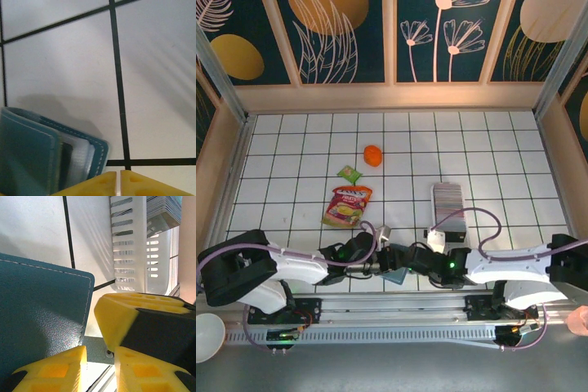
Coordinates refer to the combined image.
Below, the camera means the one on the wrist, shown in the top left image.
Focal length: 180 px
The TCP, moving up or down in the tool frame to center on the wallet located at x=35, y=153, needs to go 3 millimeters up.
The off-center distance of the wallet located at x=35, y=153 from the gripper centerline is 49 millimeters left.
